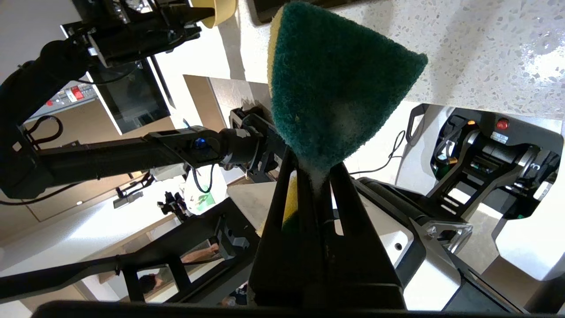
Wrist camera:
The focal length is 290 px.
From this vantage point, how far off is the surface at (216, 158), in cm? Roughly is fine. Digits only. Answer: 64
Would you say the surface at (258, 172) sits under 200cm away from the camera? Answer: Yes.
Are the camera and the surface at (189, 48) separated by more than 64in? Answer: No.
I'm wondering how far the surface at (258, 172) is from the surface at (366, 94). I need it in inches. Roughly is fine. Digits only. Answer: 26
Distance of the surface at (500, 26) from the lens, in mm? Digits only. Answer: 206
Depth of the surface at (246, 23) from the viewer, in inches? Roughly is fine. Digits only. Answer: 20
